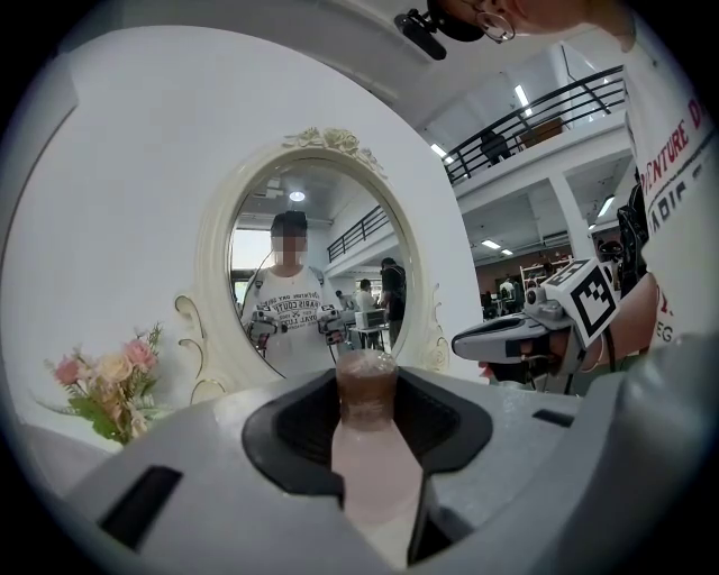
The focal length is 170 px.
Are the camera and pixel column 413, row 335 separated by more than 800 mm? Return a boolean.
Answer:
false
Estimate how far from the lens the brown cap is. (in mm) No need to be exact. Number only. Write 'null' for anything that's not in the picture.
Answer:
80
